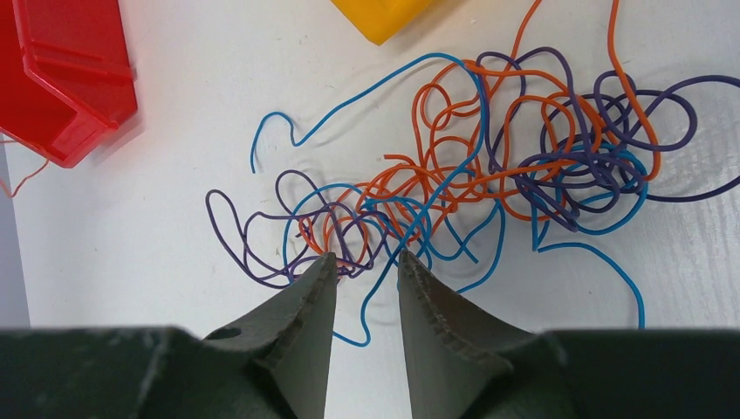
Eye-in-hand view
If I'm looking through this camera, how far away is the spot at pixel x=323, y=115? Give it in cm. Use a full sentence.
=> From the lens, the spot at pixel x=323, y=115 is about 23.0 cm away.
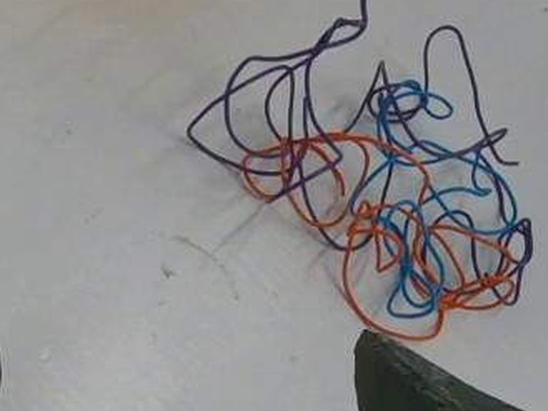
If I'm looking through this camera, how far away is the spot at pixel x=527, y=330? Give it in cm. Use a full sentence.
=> From the lens, the spot at pixel x=527, y=330 is about 33.7 cm away.
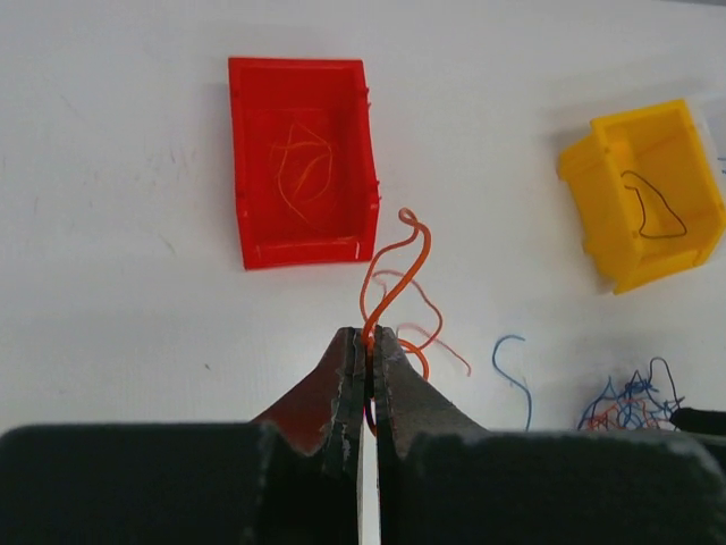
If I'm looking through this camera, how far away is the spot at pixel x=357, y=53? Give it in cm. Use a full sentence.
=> From the lens, the spot at pixel x=357, y=53 is about 53.8 cm away.
